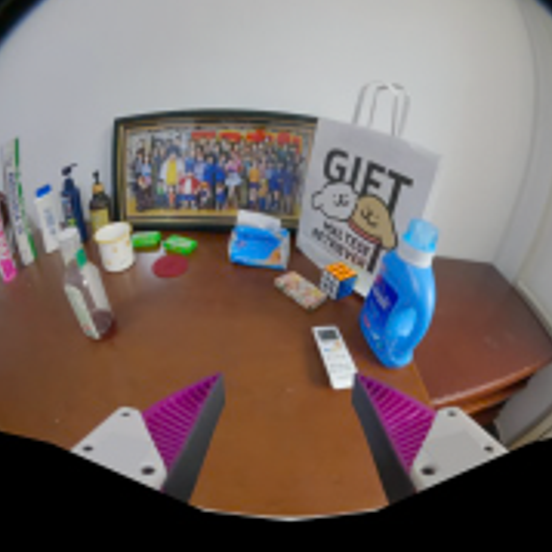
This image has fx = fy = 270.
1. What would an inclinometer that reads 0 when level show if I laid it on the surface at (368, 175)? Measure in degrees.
~89 degrees
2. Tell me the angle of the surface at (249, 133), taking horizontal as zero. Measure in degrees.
~78 degrees
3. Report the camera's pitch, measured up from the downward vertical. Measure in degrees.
~54 degrees
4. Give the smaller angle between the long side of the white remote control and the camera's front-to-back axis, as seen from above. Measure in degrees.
~12 degrees
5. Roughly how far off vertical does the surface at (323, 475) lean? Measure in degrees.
~90 degrees
